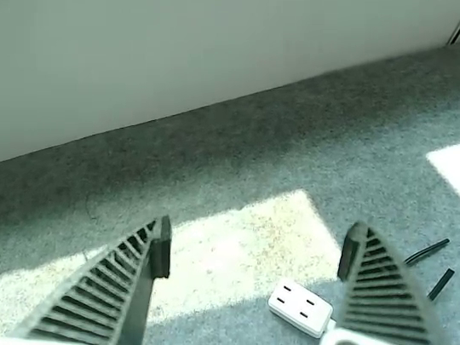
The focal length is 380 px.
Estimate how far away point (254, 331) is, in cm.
33.7
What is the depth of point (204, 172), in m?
0.42
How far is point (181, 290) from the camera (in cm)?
36.2
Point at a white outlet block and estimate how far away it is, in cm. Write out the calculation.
Position in the image: (300, 307)
Endpoints: (291, 323), (310, 292)
Span in pixels = sqrt((310 - 291)^2 + (323 - 292)^2) = 36 px
Actual span ≈ 3.0 cm
Depth = focal length * actual span / span in pixels = 380 * 3.0 / 36 = 31.7 cm
